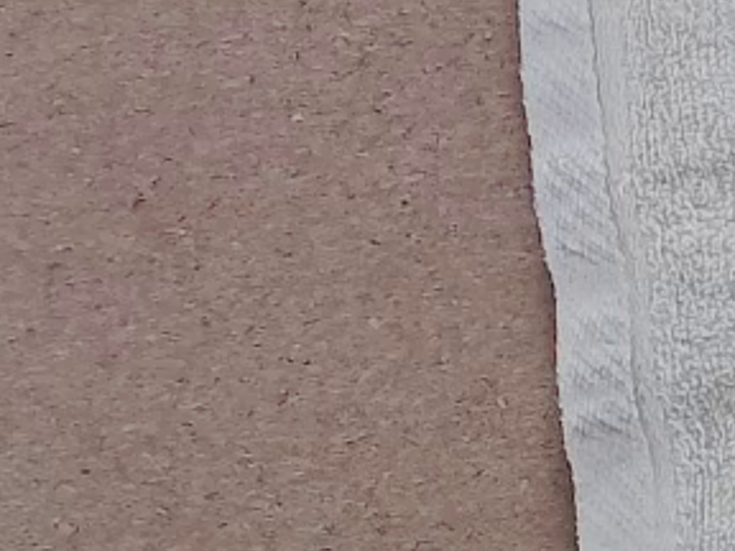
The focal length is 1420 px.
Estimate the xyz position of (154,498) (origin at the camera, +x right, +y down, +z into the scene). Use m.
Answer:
(-0.036, 0.038, 0.233)

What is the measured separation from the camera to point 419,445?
238 millimetres

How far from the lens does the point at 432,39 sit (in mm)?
253

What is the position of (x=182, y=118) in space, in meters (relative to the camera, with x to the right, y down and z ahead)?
(-0.033, -0.028, 0.247)

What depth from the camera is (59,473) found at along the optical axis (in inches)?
9.17

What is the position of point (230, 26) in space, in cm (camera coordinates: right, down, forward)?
(-2.4, -4.5, 25.1)

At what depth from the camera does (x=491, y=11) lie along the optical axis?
0.838ft

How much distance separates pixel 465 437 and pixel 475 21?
0.08 meters

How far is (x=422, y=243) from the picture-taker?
0.24m

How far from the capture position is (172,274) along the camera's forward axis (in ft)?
0.79

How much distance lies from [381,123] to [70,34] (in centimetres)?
5.9

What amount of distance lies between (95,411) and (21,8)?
7.5 centimetres

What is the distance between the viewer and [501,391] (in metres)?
0.24

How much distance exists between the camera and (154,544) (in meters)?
0.23

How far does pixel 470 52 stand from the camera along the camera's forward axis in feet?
0.83

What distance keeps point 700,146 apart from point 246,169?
8.3cm

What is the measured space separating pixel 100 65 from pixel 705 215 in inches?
4.44

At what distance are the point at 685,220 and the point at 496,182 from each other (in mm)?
36
